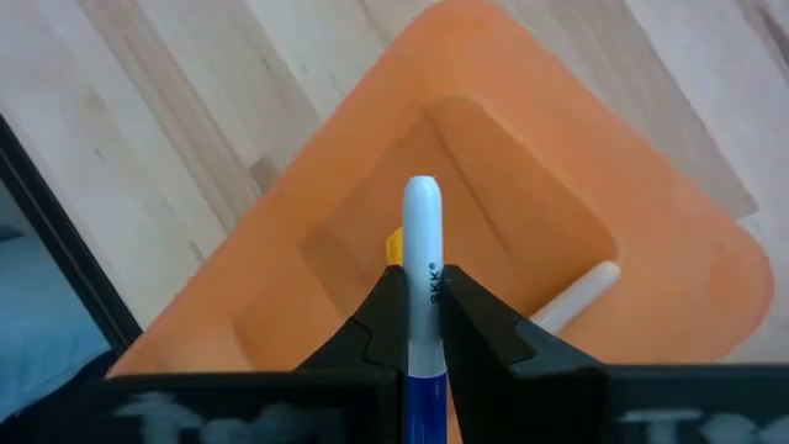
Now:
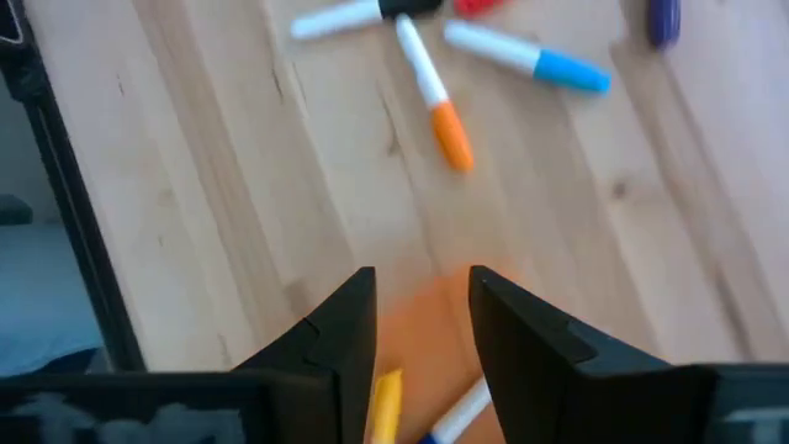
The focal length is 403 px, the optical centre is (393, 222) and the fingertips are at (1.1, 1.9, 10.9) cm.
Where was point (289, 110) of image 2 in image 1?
out of view
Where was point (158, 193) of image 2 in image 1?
[81, 96]
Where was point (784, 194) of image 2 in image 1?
out of view
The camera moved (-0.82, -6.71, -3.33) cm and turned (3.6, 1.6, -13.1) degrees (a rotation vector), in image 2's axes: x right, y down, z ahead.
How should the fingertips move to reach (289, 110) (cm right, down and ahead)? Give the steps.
Match in image 1: out of view, so can't triangulate
Estimated depth ≈ 22.4 cm
Right of the camera = (x - centre x) · depth / focal length = (289 - 393) · 22.4 / 403 = -5.8 cm
Down from the camera = (y - centre y) · depth / focal length = (110 - 222) · 22.4 / 403 = -6.2 cm
From the fingertips = (right, down, depth) - fingertips = (-5.8, -6.2, 22.4) - (1.1, 1.9, 10.9) = (-6.9, -8.1, 11.5) cm
If I closed now, would that point be between the fingertips? no
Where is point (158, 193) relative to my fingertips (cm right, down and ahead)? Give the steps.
Match in image 1: (81, 96)
Lens distortion: small
Corrected for the turn = (81, 96) rotated by (-3.6, -1.6, 13.1) degrees = (104, 53)
Disparity in y = 53 - 193 = -140 px
Pixels from centre = 53 - 222 = -169 px
Depth = (focal length · move down - pixels from centre · move ahead) / disparity = (403 · (-6.71) - (-169) · (-3.33)) / (-140) = (-2704.13 - 562.77) / (-140) = -3266.9 / (-140) = 23.3 cm
Right of the camera ≈ -13.7 cm
Down from the camera ≈ -1.8 cm
From the fingertips = (right, down, depth) - fingertips = (-13.7, -1.8, 23.3) - (1.1, 1.9, 10.9) = (-14.8, -3.7, 12.4) cm
If I closed now, would that point be between the fingertips? no
